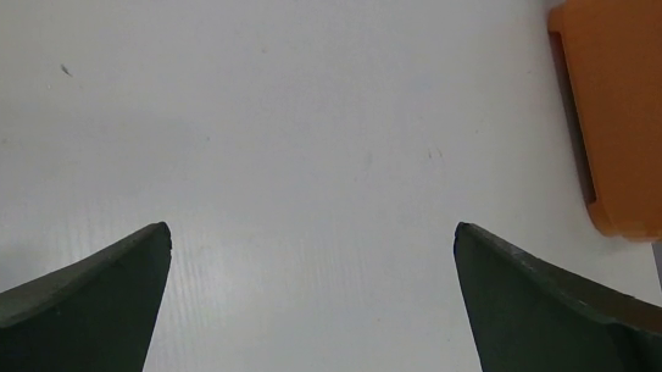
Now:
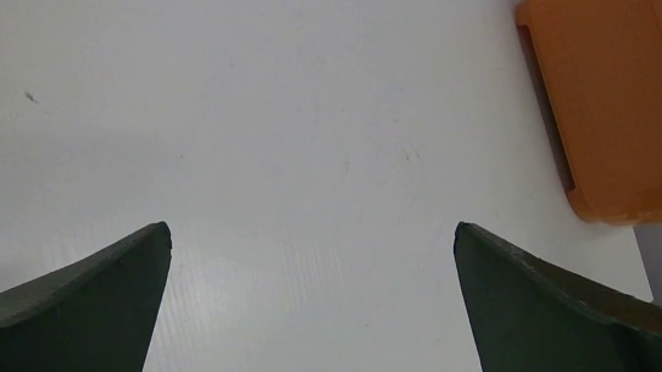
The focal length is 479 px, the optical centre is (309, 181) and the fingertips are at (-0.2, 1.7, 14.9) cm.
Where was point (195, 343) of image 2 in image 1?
[210, 324]
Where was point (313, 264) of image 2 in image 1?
[330, 256]
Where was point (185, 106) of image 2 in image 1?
[214, 90]
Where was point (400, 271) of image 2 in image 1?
[415, 269]
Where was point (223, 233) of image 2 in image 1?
[243, 219]
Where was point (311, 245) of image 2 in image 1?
[329, 238]
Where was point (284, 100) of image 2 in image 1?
[310, 90]
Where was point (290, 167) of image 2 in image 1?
[312, 158]
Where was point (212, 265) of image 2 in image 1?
[232, 248]
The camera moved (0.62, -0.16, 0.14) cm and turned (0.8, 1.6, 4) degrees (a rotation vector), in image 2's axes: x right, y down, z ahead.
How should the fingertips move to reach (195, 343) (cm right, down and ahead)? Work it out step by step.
Same point in image 1: (210, 324)
Lens distortion: small
Without the rotation = (210, 324) rotated by (-0.8, -1.6, -4) degrees = (206, 339)
Disparity in x = 206 - 195 = 11 px
Pixels from centre = 206 - 309 = -103 px
Depth = (focal length * move right - pixels from centre * move ahead) / disparity = (479 * 0.62 - (-103) * 0.14) / 11 = (296.98 - (-14.42)) / 11 = 311.4 / 11 = 28.3 cm
Right of the camera = (x - centre x) * depth / focal length = (195 - 309) * 28.3 / 479 = -6.7 cm
Down from the camera = (y - centre y) * depth / focal length = (343 - 181) * 28.3 / 479 = 9.6 cm
From the fingertips = (right, down, depth) - fingertips = (-6.7, 9.6, 28.3) - (-0.2, 1.7, 14.9) = (-6.5, 7.9, 13.4) cm
Is that point where the fingertips would close? no
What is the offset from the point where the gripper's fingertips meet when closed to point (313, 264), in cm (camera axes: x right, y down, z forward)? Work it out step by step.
Same point in image 1: (330, 256)
Lens distortion: small
Without the rotation = (330, 256) rotated by (-0.8, -1.6, -4) degrees = (322, 262)
Disparity in x = 322 - 313 = 9 px, too small to triangulate
Depth: about 34.7 cm
Right of the camera = (x - centre x) * depth / focal length = (313 - 309) * 34.7 / 479 = 0.3 cm
Down from the camera = (y - centre y) * depth / focal length = (264 - 181) * 34.7 / 479 = 6.0 cm
From the fingertips = (right, down, depth) - fingertips = (0.3, 6.0, 34.7) - (-0.2, 1.7, 14.9) = (0.5, 4.3, 19.8) cm
Is that point where the fingertips would close? no
